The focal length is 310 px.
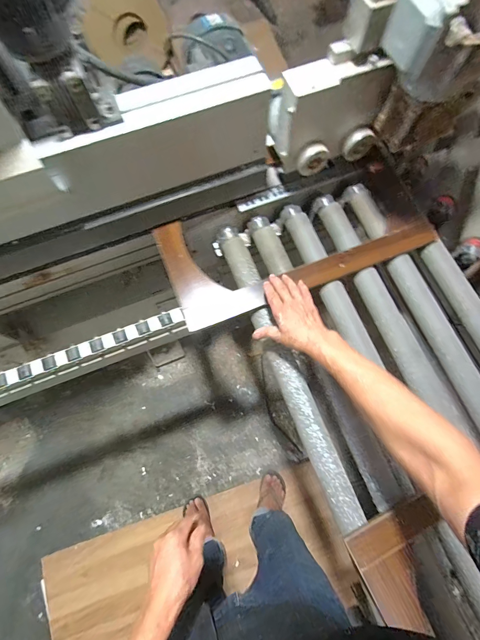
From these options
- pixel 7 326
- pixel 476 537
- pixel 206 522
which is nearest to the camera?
pixel 476 537

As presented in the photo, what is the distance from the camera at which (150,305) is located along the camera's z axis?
1.080 meters

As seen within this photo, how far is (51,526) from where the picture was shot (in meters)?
1.352

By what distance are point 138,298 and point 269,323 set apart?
0.580m

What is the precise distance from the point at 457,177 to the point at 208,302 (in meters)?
0.667

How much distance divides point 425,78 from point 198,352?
50.15 inches

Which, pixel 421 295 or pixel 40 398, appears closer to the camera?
pixel 421 295

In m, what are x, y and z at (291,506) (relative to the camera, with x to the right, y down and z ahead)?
(0.208, 0.760, 1.278)

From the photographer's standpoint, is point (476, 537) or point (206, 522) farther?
point (206, 522)

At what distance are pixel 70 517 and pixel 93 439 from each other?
1.074 ft

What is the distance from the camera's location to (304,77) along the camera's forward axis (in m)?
0.525

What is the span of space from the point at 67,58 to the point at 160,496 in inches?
58.26

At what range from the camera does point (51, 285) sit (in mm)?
952

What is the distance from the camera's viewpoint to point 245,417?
1472 millimetres

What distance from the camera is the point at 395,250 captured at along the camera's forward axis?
695 millimetres

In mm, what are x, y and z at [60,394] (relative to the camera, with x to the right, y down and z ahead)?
(-855, 353, 1497)

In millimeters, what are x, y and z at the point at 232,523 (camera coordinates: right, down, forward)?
(-30, 806, 1241)

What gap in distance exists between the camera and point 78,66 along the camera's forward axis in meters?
0.427

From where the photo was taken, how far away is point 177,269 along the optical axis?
67.1 cm

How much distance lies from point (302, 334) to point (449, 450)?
25.6 centimetres

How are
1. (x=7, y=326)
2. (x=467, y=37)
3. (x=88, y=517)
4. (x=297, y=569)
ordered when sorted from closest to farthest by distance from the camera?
(x=467, y=37), (x=297, y=569), (x=7, y=326), (x=88, y=517)

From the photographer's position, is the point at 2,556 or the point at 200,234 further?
the point at 2,556

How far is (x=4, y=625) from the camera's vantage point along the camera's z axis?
1222 millimetres
